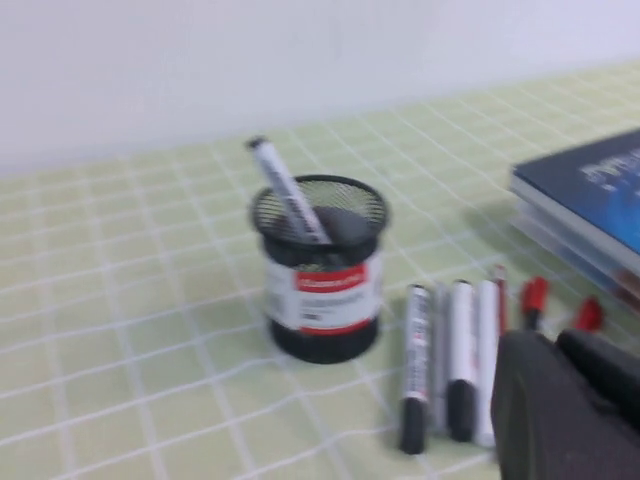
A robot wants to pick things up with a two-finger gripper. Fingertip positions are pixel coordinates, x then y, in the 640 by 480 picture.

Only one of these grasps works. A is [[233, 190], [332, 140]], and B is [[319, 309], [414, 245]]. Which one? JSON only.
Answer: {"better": "A", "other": "slips"}

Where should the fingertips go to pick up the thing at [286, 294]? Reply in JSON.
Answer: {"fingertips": [[240, 209], [311, 166]]}

